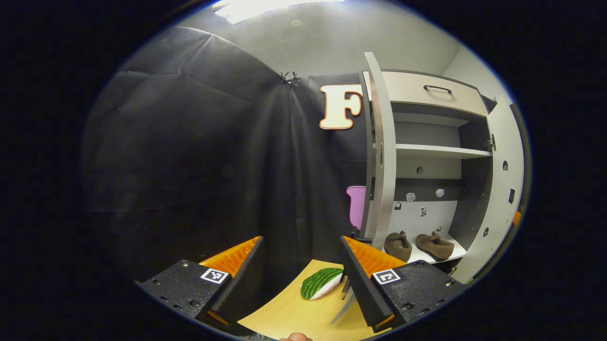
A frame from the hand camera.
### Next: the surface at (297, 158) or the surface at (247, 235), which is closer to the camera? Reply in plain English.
The nearer to the camera, of the surface at (297, 158) and the surface at (247, 235), is the surface at (247, 235).

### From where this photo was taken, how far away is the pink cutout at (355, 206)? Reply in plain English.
The z-distance from the camera to the pink cutout at (355, 206) is 0.805 metres.

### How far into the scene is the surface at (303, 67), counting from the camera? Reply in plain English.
The z-distance from the camera to the surface at (303, 67) is 0.949 metres.

